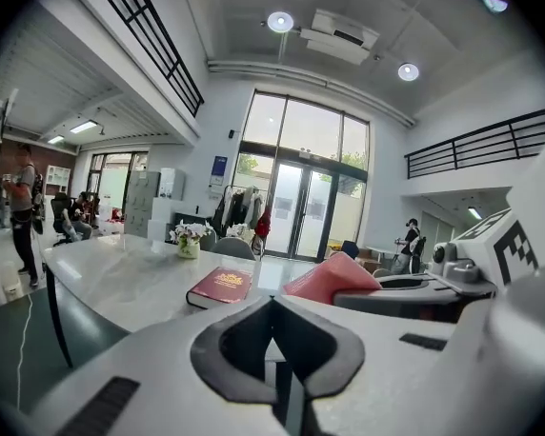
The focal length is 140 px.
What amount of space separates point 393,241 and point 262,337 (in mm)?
4595

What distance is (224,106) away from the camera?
10.142 ft

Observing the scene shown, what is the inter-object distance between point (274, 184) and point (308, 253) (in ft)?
6.400

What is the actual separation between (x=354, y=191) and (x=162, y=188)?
476.1cm

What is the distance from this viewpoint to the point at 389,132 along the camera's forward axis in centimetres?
331.7

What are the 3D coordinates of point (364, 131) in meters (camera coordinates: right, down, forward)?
(2.798, -2.657, 3.648)

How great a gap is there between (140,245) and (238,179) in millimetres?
3052

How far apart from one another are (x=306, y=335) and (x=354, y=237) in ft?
13.688

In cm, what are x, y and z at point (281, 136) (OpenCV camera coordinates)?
(24.1, -212.3, 349.2)

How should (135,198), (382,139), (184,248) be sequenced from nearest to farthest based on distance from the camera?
(184,248) < (135,198) < (382,139)

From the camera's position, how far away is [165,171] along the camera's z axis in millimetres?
2712

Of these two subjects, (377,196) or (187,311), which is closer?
(187,311)

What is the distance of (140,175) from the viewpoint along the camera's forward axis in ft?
8.564

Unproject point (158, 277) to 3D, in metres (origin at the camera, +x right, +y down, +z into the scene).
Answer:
(-0.421, 0.217, 0.421)

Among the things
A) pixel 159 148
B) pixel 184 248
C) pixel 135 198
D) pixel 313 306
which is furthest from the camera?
pixel 159 148

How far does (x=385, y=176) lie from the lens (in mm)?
3292

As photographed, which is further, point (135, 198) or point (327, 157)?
point (327, 157)

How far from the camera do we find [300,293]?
0.131m

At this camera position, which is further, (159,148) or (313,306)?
(159,148)

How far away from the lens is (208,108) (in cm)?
304.9

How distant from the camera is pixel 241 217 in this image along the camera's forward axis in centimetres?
306.5

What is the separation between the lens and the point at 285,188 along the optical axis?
3.564 m

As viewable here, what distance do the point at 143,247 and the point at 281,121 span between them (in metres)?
4.067
